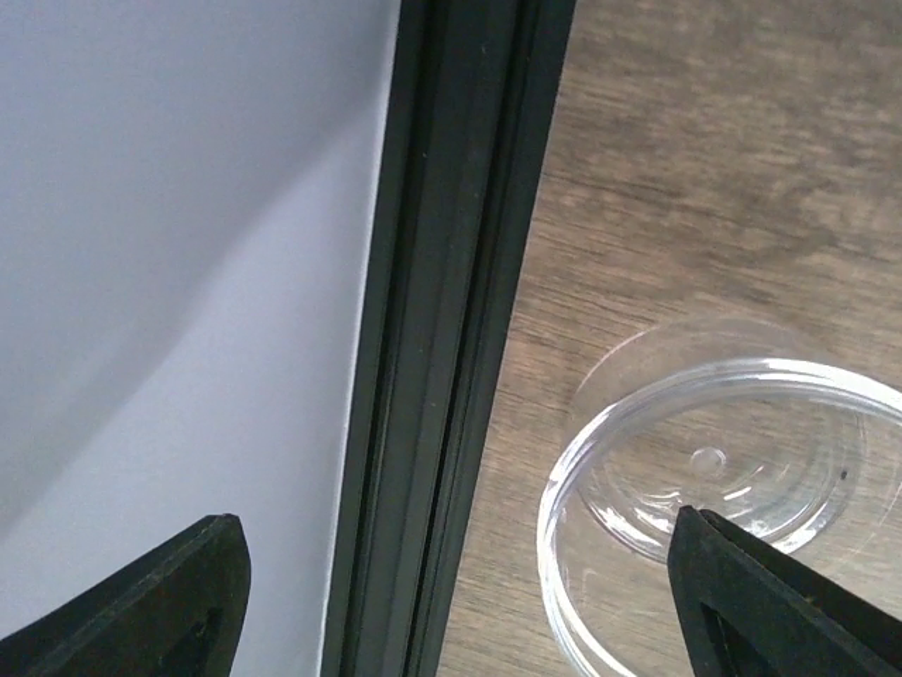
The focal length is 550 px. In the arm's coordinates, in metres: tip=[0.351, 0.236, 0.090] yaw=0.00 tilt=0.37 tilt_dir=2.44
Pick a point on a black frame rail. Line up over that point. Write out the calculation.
Black frame rail: at (451, 325)
Spot straight below the gripper: (534, 404)
Gap right in the picture ≈ -0.026 m
Gap up in the picture ≈ 0.024 m
Picture right, in the arm's axes = (cos(yaw), sin(yaw)) = (cos(0.00), sin(0.00)) = (1.000, 0.000)
Picture up, in the arm's axes = (-sin(yaw), cos(yaw)) = (0.000, 1.000)
Move = gap right * picture right + gap up * picture up = -0.026 * (1.000, 0.000) + 0.024 * (0.000, 1.000) = (-0.026, 0.024) m
Goal = tip + move = (0.351, 0.236) + (-0.026, 0.024) = (0.325, 0.260) m
Length of the move = sqrt((-0.026)^2 + 0.024^2) = 0.035 m
Lined up to begin with (within 0.02 m)? 0.035 >= 0.02, so no
